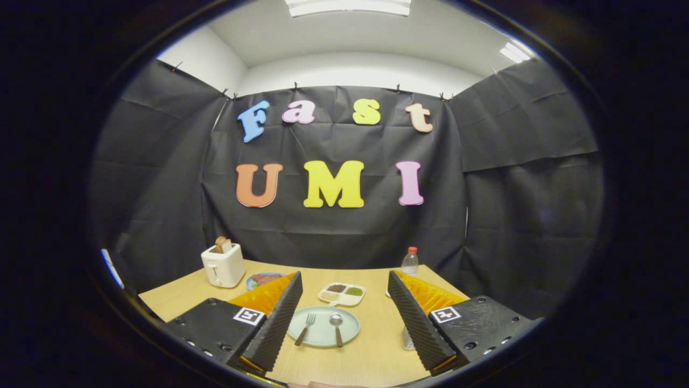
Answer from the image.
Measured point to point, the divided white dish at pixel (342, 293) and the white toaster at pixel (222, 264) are 46.1 cm apart.
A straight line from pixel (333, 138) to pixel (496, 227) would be 117.7 cm long.
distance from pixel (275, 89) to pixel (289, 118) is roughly 47.4 cm
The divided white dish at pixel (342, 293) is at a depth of 55.9 cm.
